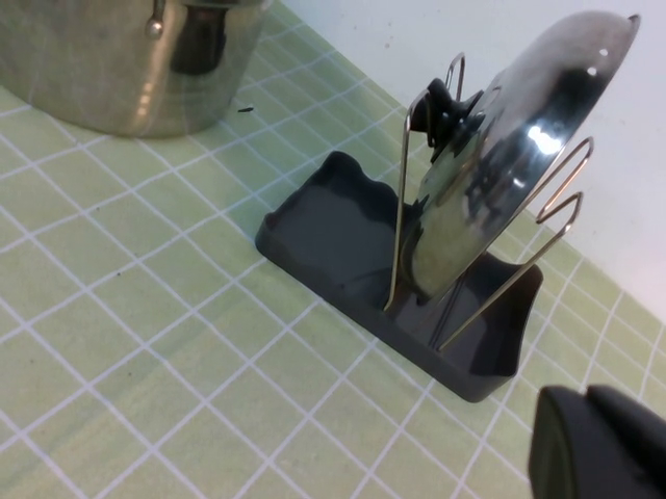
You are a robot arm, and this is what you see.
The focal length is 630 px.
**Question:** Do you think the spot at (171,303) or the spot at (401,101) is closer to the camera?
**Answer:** The spot at (171,303)

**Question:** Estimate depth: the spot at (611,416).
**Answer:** Roughly 10.1cm

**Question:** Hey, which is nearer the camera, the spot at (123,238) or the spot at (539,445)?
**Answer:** The spot at (539,445)

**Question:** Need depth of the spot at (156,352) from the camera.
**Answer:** Roughly 36.3cm

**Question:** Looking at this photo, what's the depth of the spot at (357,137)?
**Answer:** Roughly 59.3cm

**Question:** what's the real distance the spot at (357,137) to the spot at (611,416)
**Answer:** Roughly 51.2cm

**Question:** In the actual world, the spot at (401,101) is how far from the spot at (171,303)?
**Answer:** Roughly 38.5cm

